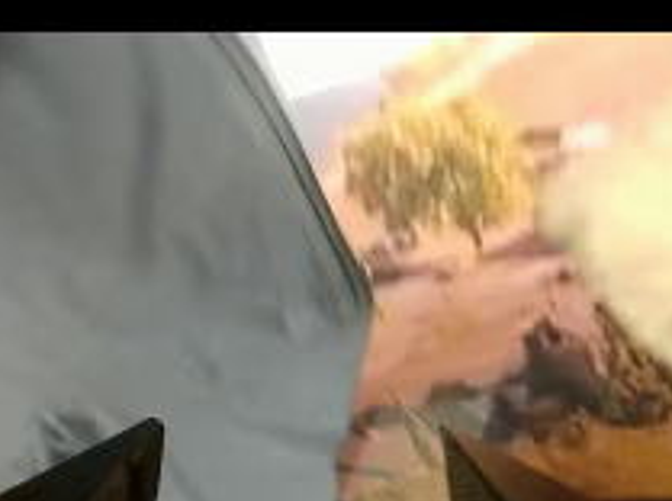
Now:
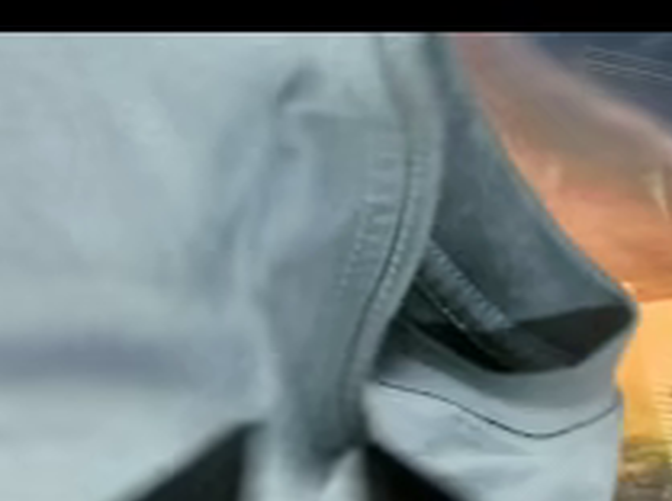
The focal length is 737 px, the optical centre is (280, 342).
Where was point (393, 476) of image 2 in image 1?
on the gripper
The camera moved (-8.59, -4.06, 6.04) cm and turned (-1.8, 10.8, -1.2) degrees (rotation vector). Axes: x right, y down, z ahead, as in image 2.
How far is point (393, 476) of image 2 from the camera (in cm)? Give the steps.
In image 1: it moves with the camera, so can't triangulate
Depth by eye ≈ 13.2 cm
